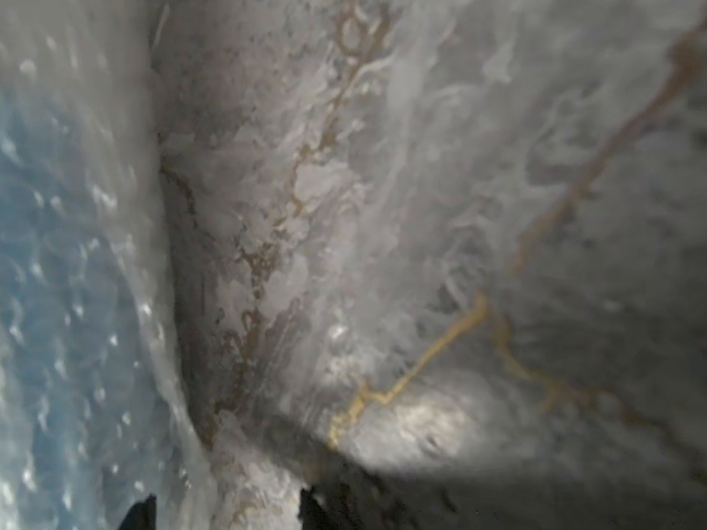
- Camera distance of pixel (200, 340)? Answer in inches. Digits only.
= 4.3
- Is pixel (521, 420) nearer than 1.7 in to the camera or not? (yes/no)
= No
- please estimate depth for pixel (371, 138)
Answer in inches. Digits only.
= 3.1
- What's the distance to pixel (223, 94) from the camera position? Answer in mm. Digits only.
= 92
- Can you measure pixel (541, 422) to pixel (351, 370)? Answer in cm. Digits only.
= 3.1
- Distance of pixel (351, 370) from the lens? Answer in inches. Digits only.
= 3.4
